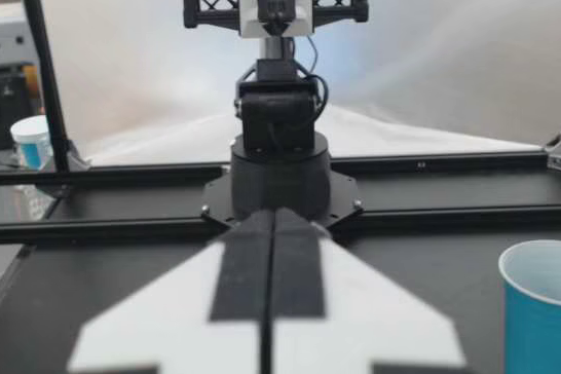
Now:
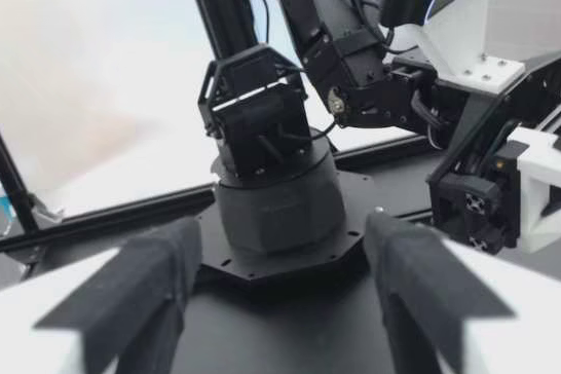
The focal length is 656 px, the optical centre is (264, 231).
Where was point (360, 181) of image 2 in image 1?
[345, 180]
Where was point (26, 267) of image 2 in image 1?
[53, 200]
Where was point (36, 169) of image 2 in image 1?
[77, 120]
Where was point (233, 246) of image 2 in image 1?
[234, 207]
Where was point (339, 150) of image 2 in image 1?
[331, 156]
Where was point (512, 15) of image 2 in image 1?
[490, 76]
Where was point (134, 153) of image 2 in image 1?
[161, 124]
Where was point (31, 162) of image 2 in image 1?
[75, 113]
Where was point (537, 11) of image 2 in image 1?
[511, 77]
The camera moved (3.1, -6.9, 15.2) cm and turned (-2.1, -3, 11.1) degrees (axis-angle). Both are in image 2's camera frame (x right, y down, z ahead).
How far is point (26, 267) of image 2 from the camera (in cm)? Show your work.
In image 1: (53, 200)
Lens distortion: small
Without the rotation = (53, 200) rotated by (2.1, 3, -11.1) degrees = (86, 214)
Disparity in x = 86 - 26 = 60 px
Pixels from centre = 86 - 264 = -178 px
Depth = (focal length · move right - pixels from centre · move ahead) / disparity = (656 · 3.1 - (-178) · 15.2) / 60 = (2033.6 - (-2705.6)) / 60 = 4739.2 / 60 = 79.0 cm
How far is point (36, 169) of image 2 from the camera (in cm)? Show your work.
In image 1: (77, 120)
Lens distortion: small
Without the rotation = (77, 120) rotated by (2.1, 3, -11.1) degrees = (93, 132)
Disparity in x = 93 - 36 = 57 px
Pixels from centre = 93 - 264 = -171 px
Depth = (focal length · move right - pixels from centre · move ahead) / disparity = (656 · 3.1 - (-171) · 15.2) / 57 = (2033.6 - (-2599.2)) / 57 = 4632.8 / 57 = 81.3 cm
